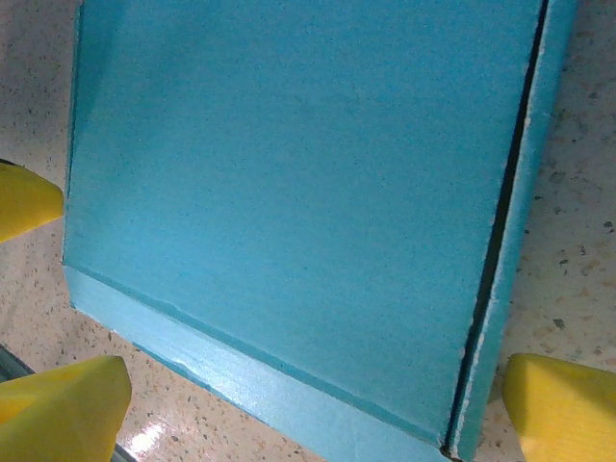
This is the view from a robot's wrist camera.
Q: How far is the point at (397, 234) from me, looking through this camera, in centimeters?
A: ~9.6 centimeters
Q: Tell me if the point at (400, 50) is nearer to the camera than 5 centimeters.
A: no
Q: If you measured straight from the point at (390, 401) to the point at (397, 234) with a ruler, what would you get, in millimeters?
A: ~44 millimeters
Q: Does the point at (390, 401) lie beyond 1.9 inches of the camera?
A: yes
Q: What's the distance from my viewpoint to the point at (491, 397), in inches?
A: ~4.4 inches
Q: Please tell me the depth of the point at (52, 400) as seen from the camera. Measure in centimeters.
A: ~6.8 centimeters
